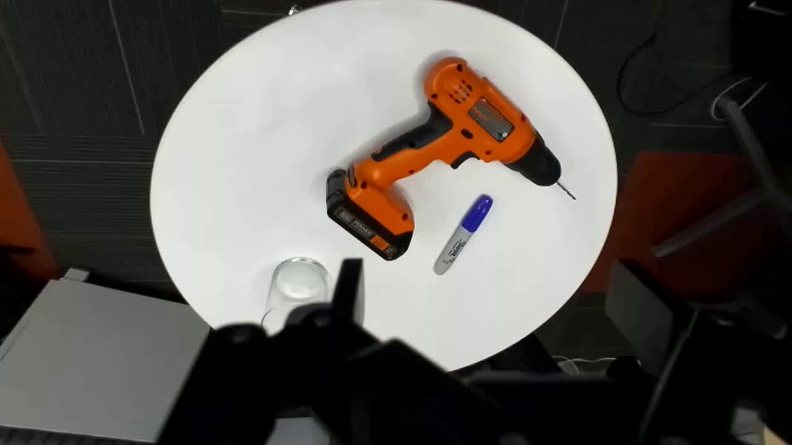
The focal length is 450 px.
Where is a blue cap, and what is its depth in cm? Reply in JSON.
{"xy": [477, 212], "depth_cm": 57.0}
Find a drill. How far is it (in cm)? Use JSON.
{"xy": [477, 127], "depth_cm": 47.0}
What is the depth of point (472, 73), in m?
0.460
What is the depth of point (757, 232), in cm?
177.8
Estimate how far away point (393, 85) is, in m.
0.486
